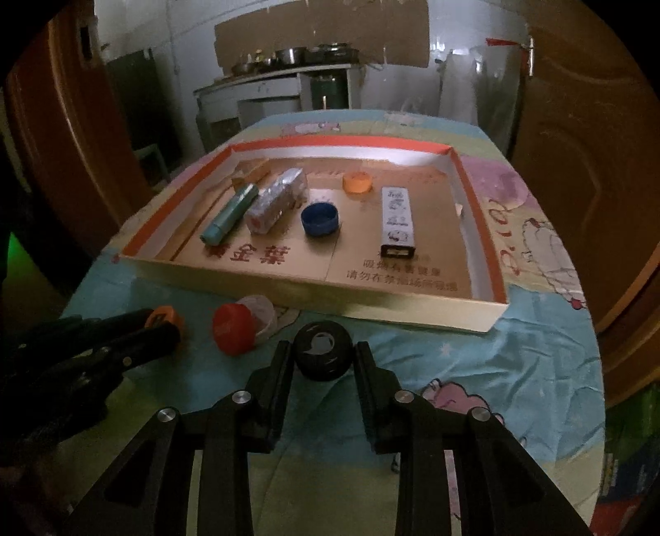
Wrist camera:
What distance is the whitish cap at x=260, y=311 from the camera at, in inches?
6.0 inches or so.

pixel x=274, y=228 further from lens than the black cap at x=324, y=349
Yes.

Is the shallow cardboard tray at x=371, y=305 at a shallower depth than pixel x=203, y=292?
Yes.

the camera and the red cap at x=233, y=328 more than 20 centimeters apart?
No.

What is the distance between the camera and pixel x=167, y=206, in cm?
22.8 centimeters or so.

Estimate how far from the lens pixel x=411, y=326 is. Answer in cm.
Pixel x=411, y=326 sits about 14.4 centimeters away.

